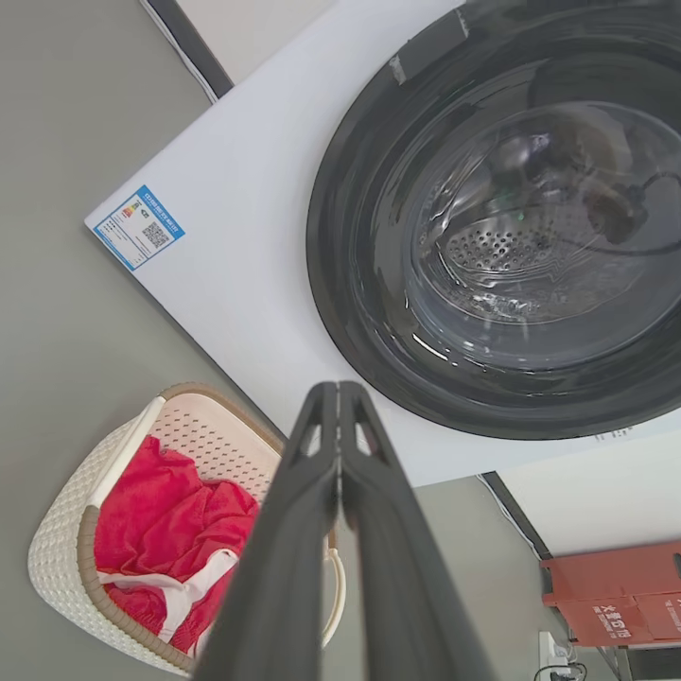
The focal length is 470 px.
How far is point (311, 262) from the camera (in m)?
0.51
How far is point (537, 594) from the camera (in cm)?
142.5
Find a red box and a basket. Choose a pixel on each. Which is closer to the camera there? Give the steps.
Red box: at (635, 591), depth ≈ 135.7 cm
Basket: at (66, 558), depth ≈ 35.5 cm
Depths: 35.5 < 135.7
Closer to the camera: basket
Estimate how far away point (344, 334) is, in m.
0.56
